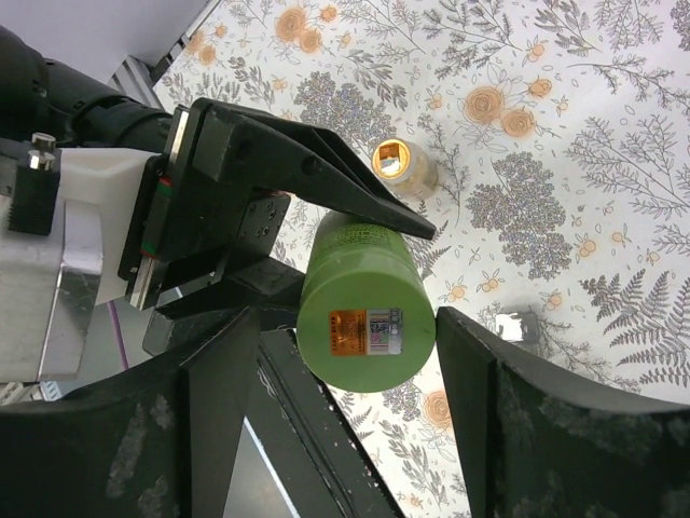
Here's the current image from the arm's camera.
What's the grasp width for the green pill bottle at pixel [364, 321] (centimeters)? For the green pill bottle at pixel [364, 321], the width is 4.7cm.
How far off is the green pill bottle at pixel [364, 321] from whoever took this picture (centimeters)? The green pill bottle at pixel [364, 321] appears at a camera distance of 14.6cm.
